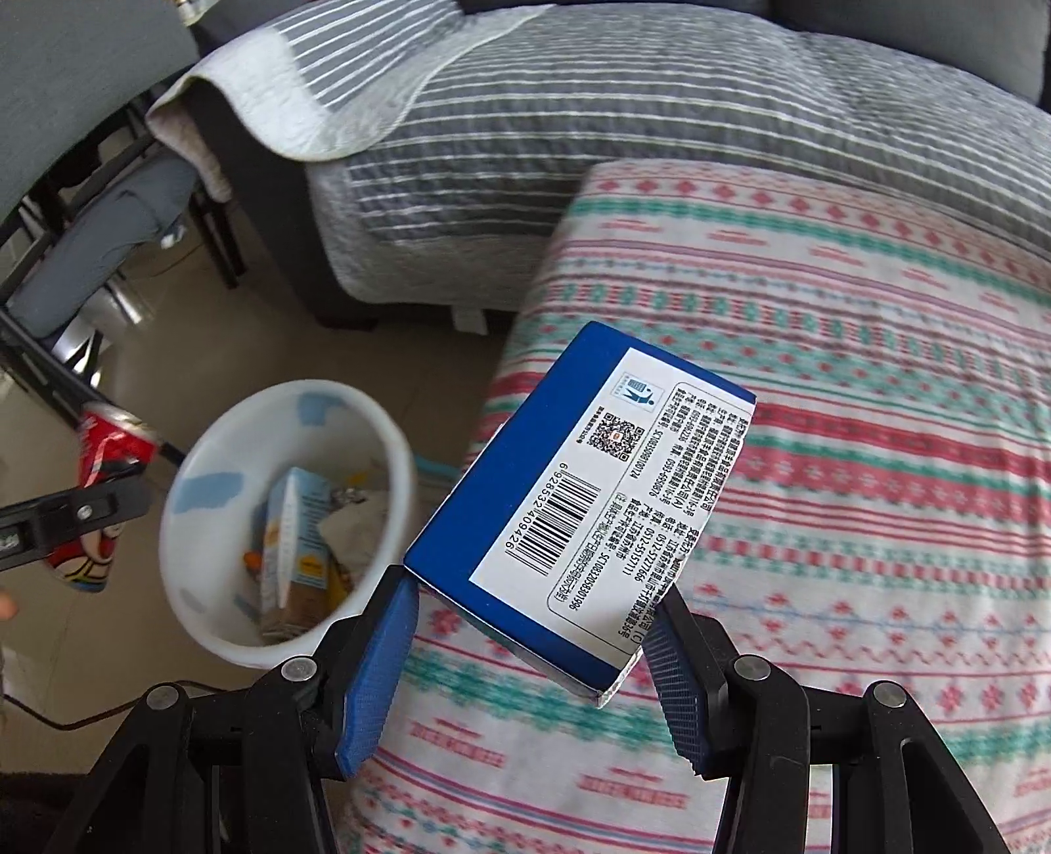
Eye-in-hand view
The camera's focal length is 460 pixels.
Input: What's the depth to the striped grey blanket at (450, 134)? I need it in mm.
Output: Its depth is about 352 mm.
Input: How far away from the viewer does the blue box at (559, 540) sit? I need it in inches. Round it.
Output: 4 in or so.
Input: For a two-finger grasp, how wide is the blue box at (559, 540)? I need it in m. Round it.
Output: It measures about 0.06 m.
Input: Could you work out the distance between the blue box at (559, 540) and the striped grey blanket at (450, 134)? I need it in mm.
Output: Just about 393 mm.
